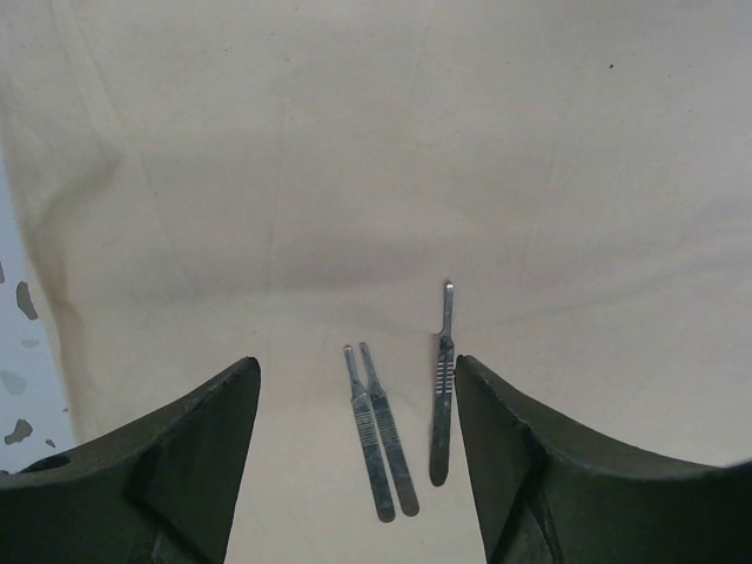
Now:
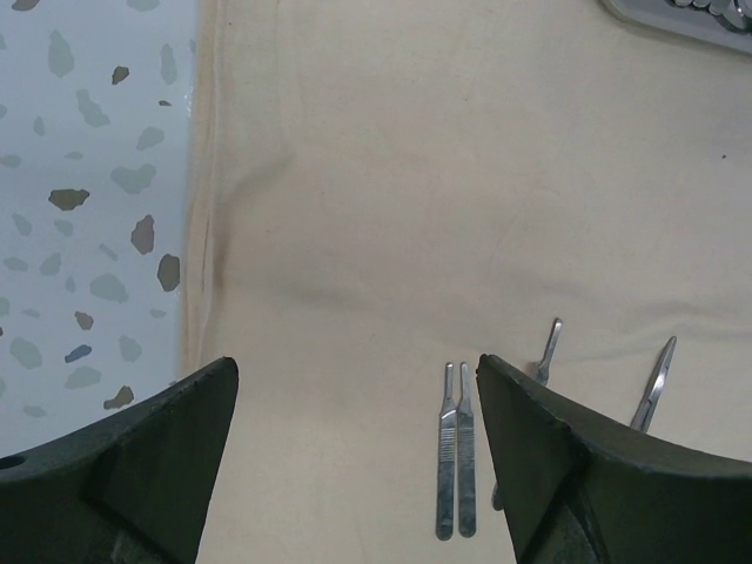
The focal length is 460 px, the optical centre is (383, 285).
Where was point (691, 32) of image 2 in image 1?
out of view
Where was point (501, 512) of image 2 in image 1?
[441, 488]
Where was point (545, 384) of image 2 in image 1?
[456, 352]
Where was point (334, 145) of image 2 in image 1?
[160, 136]
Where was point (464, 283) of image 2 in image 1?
[342, 260]
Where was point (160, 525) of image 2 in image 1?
on the gripper
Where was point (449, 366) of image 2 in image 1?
[347, 349]
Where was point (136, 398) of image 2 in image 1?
[36, 430]
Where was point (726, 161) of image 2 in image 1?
[617, 70]
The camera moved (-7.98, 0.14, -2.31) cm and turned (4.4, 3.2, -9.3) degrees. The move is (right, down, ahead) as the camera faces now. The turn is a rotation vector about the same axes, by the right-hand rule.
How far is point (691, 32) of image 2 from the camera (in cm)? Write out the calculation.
In image 1: out of view, so can't triangulate
Depth ≈ 23.6 cm
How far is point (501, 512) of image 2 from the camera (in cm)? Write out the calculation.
In image 1: (441, 488)
Lens distortion: small
With the camera's turn undone = (441, 488) rotated by (-4.4, -3.2, 9.3) degrees = (379, 536)
Disparity in x = 379 − 501 = -122 px
Pixels from centre = 379 − 383 = -4 px
Depth = (focal length × move right − pixels from centre × move ahead) ÷ disparity = (460 × (-7.98) − (-4) × (-2.31)) ÷ (-122) = (-3670.8 − 9.24) ÷ (-122) = -3680.04 ÷ (-122) = 30.2 cm
